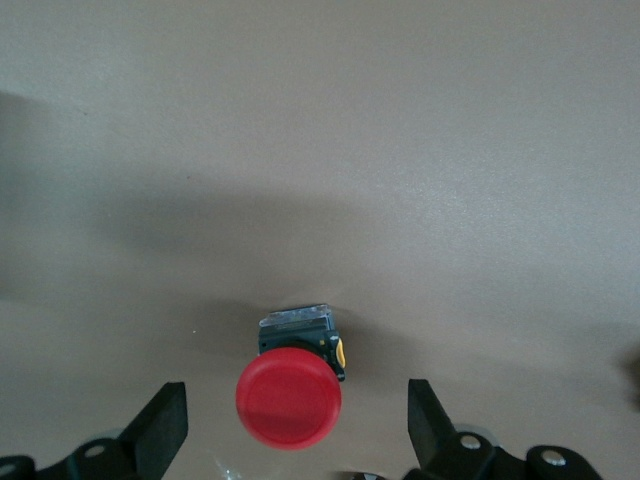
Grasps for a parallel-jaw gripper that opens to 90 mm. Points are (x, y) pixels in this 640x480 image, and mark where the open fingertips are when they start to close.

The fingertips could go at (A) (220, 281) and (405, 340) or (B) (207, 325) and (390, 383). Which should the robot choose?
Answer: B

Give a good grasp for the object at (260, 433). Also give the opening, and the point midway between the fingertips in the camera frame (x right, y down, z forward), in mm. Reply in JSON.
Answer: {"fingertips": [[225, 355], [364, 384]], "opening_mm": 62, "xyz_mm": [-12, 55, 169]}

